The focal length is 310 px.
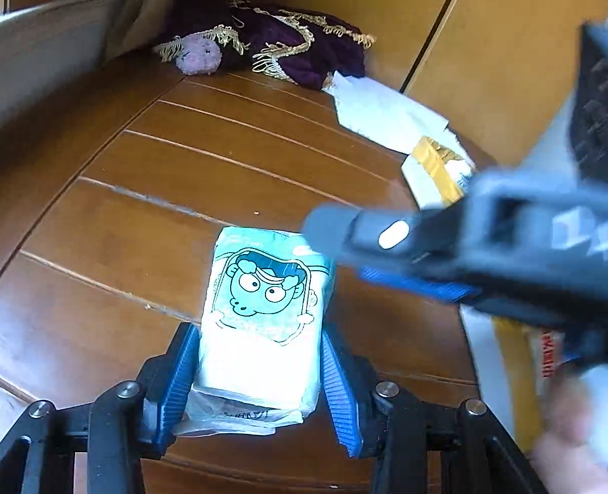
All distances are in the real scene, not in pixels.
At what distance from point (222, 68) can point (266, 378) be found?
360 mm

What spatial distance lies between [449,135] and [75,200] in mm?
633

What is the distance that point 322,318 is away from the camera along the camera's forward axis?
10.8 centimetres

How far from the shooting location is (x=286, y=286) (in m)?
0.109

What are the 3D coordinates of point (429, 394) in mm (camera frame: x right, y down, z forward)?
(77, 85, 158)

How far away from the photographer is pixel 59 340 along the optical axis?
97 mm

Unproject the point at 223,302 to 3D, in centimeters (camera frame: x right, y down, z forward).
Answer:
(-2.8, 1.9, 10.4)

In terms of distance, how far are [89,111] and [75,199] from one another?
11.2 cm

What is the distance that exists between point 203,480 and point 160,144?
210 mm

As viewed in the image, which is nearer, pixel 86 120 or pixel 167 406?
pixel 167 406

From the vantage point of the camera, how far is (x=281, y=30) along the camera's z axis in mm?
362

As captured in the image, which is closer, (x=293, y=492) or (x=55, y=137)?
(x=293, y=492)

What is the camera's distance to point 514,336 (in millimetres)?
216

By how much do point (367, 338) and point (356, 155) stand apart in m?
0.199

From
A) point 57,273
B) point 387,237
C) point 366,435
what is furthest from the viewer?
point 57,273

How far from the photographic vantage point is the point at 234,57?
0.334 metres

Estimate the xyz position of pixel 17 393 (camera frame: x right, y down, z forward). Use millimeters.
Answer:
(-112, 60, 74)

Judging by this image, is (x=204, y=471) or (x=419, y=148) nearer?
(x=204, y=471)

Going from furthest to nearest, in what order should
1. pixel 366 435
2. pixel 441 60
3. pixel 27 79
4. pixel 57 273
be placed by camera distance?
pixel 441 60
pixel 27 79
pixel 57 273
pixel 366 435

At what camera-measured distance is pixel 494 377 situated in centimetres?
17.9

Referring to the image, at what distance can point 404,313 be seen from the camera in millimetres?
189

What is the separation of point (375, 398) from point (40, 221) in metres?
0.179

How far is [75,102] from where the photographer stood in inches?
7.78
